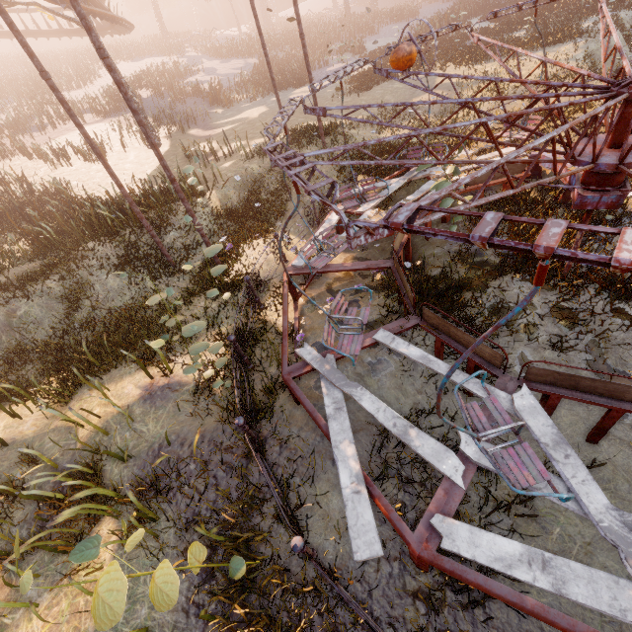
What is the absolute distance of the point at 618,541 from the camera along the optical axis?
3057 millimetres

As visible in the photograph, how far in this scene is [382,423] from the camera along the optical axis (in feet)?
14.7

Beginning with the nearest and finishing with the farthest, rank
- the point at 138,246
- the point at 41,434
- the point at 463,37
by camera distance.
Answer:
the point at 41,434 → the point at 138,246 → the point at 463,37

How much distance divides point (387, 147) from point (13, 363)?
14.5 meters

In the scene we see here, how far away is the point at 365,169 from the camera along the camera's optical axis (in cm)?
1097

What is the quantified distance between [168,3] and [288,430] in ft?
271

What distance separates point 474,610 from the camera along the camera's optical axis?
3.69 m

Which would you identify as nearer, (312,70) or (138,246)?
(138,246)

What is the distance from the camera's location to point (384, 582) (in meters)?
3.99

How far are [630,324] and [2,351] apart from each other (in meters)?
15.5

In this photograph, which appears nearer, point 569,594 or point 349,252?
point 569,594

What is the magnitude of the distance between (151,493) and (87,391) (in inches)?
154

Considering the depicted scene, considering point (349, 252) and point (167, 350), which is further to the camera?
point (349, 252)

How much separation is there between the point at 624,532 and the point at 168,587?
4.52 m

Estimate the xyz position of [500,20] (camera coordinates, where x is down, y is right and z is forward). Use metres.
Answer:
(-22.84, 14.22, 24.41)

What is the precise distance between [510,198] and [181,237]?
10.8 meters

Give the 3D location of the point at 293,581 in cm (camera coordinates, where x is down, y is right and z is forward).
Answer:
(355, -30, 423)

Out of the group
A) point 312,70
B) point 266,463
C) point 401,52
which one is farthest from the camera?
point 312,70

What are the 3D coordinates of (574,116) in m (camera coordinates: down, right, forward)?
(-7.35, 9.49, 11.62)

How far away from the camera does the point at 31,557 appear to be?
5484 mm

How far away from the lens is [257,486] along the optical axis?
5.03m

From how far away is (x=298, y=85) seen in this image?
25266mm

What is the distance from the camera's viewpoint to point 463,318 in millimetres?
6457
